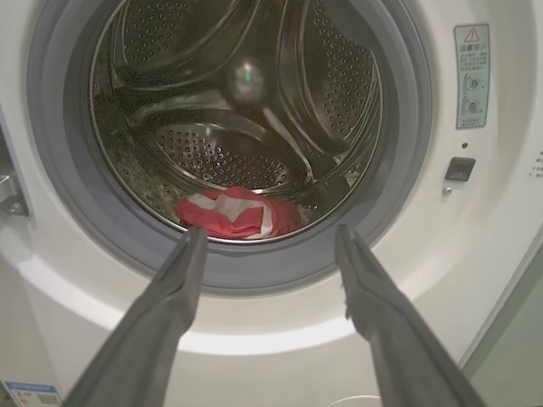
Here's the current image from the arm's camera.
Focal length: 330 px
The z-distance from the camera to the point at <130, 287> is 35.8 cm.
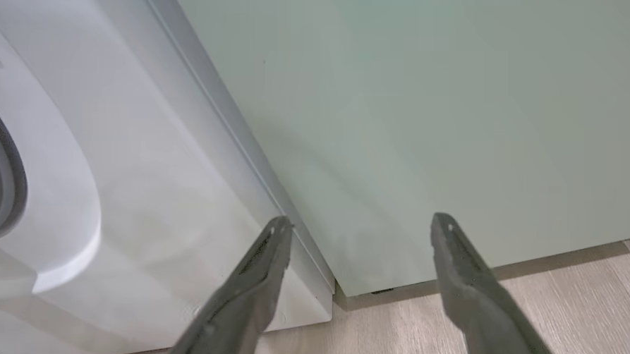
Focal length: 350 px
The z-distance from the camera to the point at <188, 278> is 39.5 cm.
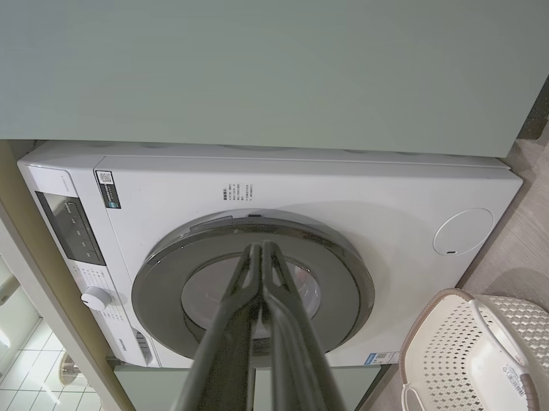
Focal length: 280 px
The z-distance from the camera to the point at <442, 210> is 49.4 cm.
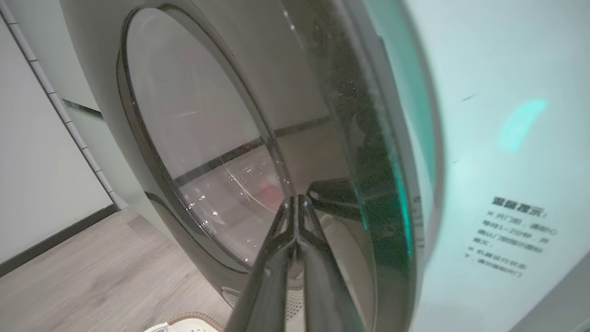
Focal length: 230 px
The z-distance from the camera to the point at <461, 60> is 8.6 cm.
